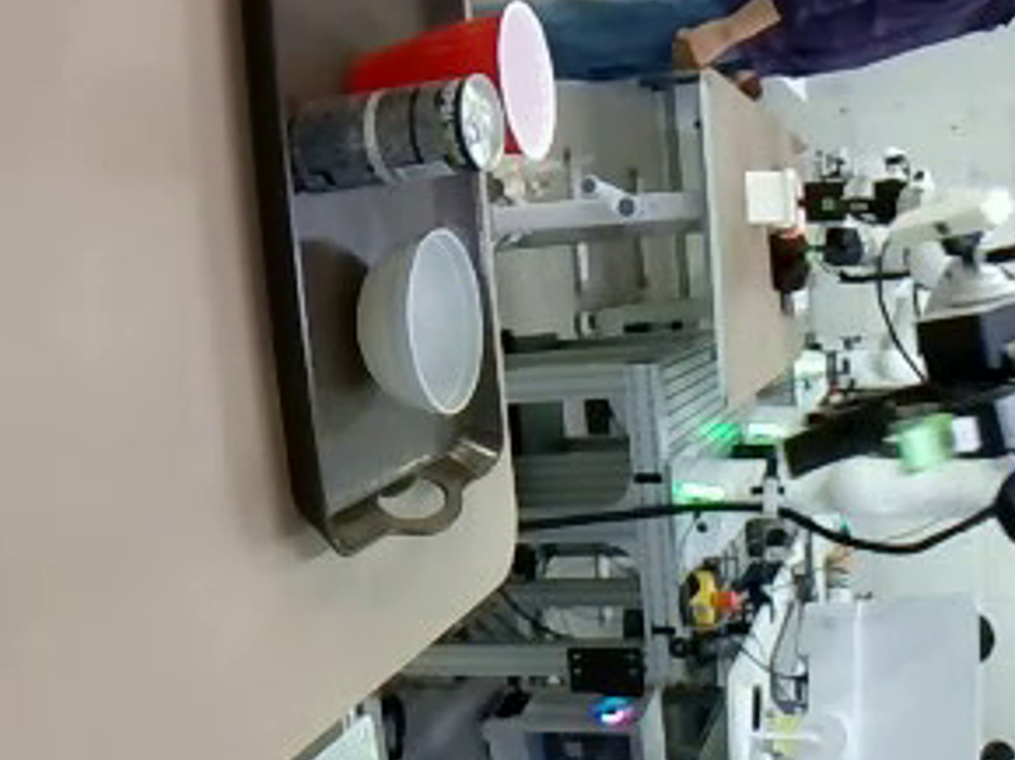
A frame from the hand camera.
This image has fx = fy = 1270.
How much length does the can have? 0.116 meters
